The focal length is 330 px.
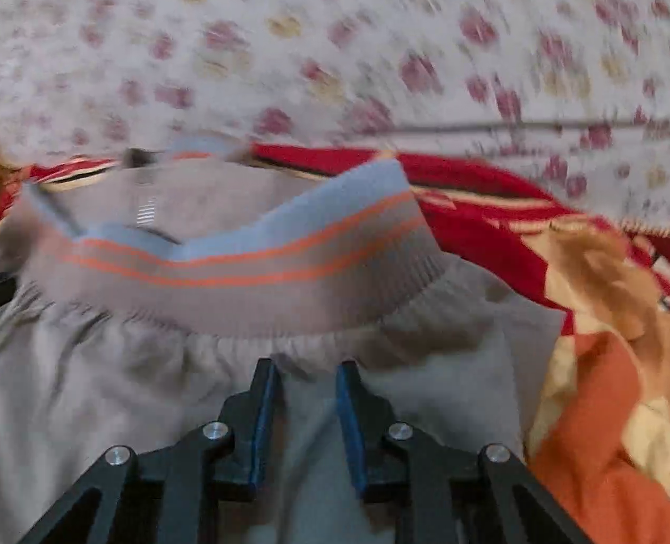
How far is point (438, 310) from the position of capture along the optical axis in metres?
0.13

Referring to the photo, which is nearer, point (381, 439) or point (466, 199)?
point (381, 439)

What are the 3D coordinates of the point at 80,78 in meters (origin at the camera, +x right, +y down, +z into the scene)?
(-0.277, -0.226, 0.231)

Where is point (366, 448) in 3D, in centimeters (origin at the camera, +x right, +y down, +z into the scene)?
(0.9, 4.4, 7.3)

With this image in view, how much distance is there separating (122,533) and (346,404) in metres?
0.07

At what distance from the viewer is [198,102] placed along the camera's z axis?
0.23 m

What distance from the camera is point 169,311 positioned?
0.15 metres

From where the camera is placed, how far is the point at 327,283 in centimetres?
12.9

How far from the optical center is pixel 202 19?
0.19 meters

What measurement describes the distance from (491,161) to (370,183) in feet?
0.42

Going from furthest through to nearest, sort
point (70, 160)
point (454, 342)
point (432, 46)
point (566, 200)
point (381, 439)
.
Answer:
point (70, 160), point (566, 200), point (432, 46), point (454, 342), point (381, 439)

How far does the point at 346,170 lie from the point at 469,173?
0.287 ft

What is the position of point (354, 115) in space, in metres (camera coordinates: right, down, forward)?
(0.015, -0.110, 0.210)

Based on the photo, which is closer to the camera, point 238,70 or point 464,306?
point 464,306

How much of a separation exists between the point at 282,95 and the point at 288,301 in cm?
16.6

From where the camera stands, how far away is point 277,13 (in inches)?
7.19

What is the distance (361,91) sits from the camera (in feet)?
0.65

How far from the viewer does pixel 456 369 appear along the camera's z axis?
0.11 metres

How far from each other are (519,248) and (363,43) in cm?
16.8

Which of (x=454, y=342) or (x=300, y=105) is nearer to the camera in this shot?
(x=454, y=342)

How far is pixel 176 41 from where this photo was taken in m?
0.20

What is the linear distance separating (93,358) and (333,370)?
12.2cm

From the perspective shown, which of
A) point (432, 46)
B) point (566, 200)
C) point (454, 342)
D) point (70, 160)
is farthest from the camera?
point (70, 160)
